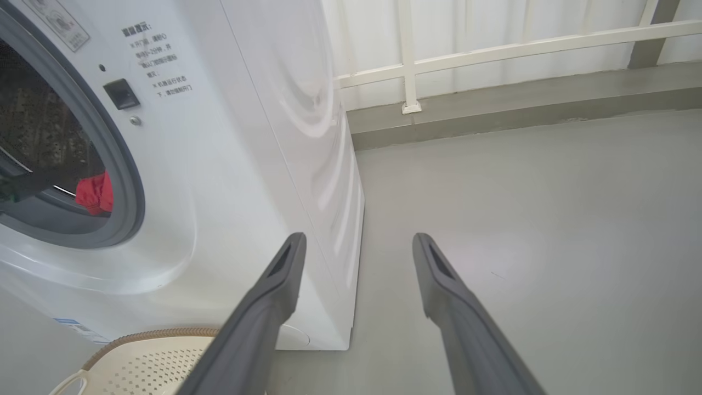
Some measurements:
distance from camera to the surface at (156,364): 48.8 cm
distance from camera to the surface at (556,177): 73.8 cm
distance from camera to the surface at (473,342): 6.4 cm
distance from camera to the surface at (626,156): 73.5 cm
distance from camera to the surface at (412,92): 108.4 cm
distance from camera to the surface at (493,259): 58.8 cm
